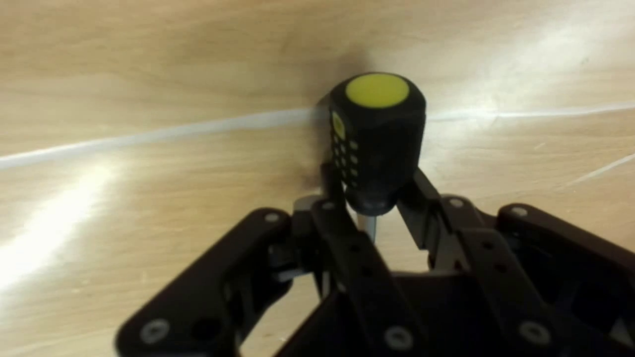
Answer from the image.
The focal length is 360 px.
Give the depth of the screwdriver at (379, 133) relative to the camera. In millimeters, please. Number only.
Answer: 124
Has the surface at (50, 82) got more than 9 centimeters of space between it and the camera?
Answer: yes
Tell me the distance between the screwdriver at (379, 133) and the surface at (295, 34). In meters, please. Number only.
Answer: 0.047
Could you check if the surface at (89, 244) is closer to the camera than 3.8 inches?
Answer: no
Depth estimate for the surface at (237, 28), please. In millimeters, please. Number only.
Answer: 127
